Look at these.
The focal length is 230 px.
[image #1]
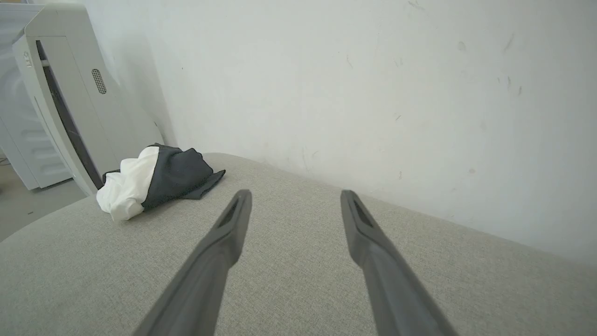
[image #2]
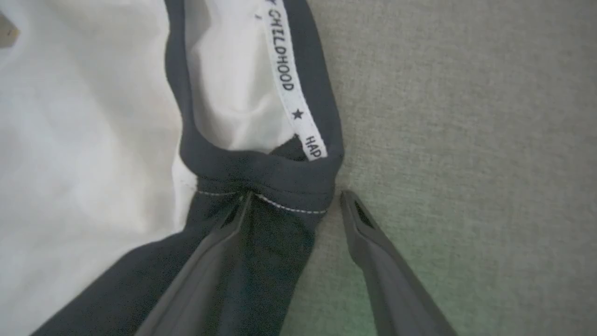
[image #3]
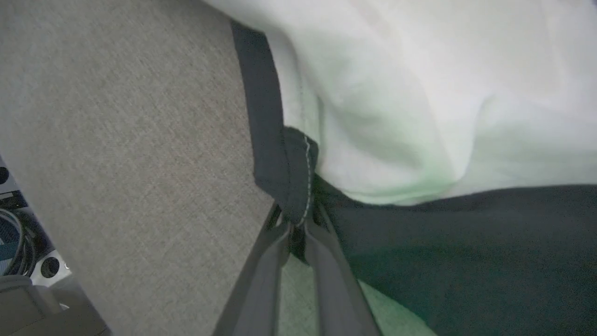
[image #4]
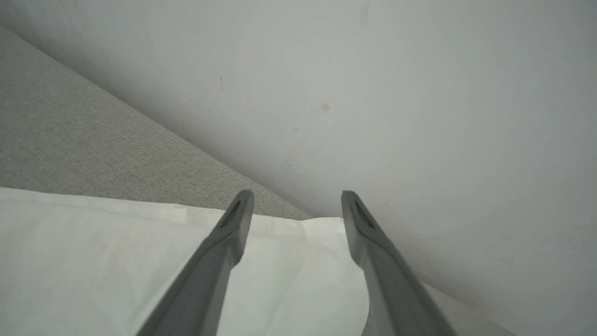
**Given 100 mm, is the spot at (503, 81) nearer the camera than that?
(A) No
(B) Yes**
A

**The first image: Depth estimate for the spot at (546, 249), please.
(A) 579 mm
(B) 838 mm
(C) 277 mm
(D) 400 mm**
D

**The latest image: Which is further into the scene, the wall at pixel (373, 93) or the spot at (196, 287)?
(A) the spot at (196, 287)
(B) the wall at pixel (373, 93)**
B

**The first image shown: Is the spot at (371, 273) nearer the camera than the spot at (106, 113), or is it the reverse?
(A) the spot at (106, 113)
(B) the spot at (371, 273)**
B

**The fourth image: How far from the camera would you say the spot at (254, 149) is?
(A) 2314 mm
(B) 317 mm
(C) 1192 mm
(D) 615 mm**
B

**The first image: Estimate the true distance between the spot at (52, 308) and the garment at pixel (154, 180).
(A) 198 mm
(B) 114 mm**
A

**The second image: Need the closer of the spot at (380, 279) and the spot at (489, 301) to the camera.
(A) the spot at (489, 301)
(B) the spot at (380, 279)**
B

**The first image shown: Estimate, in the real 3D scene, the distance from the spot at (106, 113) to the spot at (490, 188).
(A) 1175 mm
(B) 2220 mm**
A

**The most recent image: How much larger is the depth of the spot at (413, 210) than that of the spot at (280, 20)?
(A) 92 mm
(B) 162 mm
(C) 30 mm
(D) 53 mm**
A

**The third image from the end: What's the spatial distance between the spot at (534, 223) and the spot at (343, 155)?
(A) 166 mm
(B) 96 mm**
B

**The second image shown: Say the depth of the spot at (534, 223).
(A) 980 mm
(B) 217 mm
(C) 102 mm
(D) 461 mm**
C

